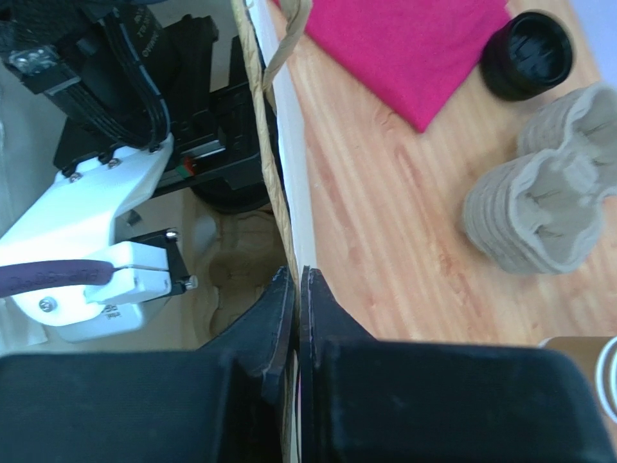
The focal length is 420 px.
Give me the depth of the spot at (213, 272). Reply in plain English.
The spot at (213, 272) is at a depth of 0.388 m.

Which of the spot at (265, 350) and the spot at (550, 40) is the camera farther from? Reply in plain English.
For the spot at (265, 350) versus the spot at (550, 40), the deeper object is the spot at (550, 40).

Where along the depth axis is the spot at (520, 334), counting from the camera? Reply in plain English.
The camera is separated from the spot at (520, 334) by 0.483 m.

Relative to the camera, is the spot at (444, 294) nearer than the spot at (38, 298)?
no

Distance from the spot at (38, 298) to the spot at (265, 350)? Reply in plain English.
The vector from the spot at (265, 350) to the spot at (38, 298) has a length of 0.106 m.

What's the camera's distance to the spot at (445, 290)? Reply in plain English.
The camera sees the spot at (445, 290) at a depth of 0.461 m.

